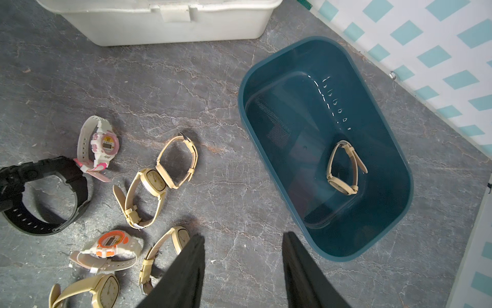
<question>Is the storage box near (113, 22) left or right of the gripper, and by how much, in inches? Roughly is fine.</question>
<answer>6 inches left</answer>
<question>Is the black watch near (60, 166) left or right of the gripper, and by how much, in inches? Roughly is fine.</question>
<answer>8 inches left</answer>
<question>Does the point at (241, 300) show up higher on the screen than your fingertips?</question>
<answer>No</answer>
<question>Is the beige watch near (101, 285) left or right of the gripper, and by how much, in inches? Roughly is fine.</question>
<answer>6 inches left</answer>
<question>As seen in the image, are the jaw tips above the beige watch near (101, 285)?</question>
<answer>Yes</answer>
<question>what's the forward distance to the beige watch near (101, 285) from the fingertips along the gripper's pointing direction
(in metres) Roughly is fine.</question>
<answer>About 0.05 metres</answer>
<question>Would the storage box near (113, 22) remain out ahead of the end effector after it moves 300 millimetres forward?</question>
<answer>No</answer>
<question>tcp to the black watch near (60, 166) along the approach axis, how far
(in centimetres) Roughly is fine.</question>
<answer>About 11 centimetres</answer>
